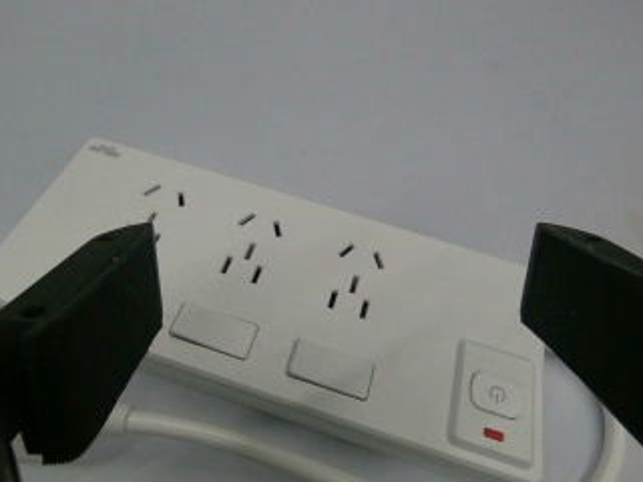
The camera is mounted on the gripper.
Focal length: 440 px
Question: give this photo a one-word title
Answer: power

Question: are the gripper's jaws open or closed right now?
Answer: open

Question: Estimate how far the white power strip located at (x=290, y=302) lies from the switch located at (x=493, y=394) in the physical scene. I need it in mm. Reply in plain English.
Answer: Close to 79 millimetres.

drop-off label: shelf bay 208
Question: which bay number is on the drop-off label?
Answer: the label says bay 208.

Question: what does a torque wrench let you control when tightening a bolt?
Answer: how much twisting force is applied

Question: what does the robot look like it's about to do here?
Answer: reach for or press something on the panel

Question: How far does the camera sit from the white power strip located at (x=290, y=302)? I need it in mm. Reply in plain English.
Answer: The camera is 167 millimetres from the white power strip located at (x=290, y=302).

